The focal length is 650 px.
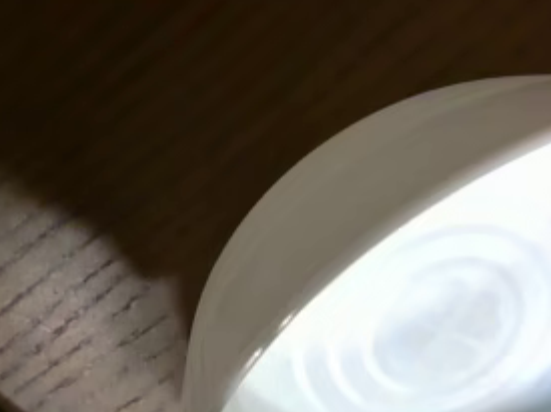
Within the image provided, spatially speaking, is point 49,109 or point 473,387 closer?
point 49,109

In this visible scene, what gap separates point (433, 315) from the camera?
0.409ft

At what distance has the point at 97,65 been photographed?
0.312 ft

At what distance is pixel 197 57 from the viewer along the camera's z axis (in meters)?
0.099

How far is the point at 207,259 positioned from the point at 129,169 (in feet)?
0.072

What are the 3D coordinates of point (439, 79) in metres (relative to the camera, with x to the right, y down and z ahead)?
(0.026, -0.020, 0.111)

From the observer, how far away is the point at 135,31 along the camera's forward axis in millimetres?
95

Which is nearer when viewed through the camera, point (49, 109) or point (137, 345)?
point (49, 109)

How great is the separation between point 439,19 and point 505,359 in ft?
0.207

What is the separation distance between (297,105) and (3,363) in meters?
0.070

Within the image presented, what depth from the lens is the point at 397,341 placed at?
12.5 cm

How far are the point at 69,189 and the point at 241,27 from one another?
0.037 m

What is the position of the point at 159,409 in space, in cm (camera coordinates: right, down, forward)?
(-2.3, 4.0, 12.6)

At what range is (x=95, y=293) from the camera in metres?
0.111

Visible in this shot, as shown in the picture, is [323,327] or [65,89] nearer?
[65,89]

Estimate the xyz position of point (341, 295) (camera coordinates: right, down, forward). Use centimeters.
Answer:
(1.1, 1.6, 11.8)

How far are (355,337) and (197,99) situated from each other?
0.053 meters

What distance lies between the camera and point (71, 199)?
0.103 m

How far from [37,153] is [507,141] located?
73mm

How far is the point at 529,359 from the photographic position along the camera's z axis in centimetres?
12.7

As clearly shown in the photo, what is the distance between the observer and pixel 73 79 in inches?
3.74
